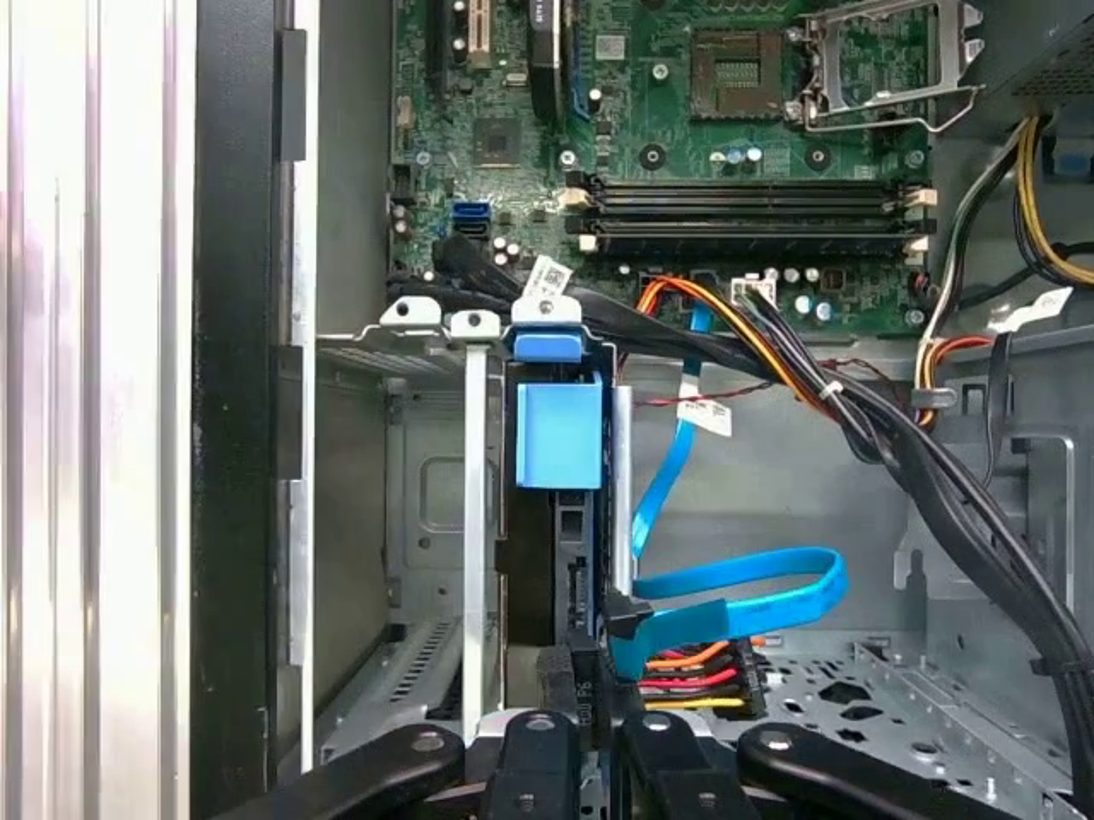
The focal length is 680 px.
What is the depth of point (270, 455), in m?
0.157
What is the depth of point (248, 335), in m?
0.156
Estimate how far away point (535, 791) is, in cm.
8.7
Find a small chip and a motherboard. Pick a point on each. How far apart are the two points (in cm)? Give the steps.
Small chip: pixel (496, 149), depth: about 31.0 cm
Motherboard: pixel (624, 140), depth: about 30.9 cm
Gap in the image plane: about 5.9 cm
Depth gap = 31.0 - 30.9 = 0.1 cm
Distance = sqrt(gap in the image plane^2 + depth gap^2) = sqrt(5.9^2 + 0.1^2) = 5.9 cm
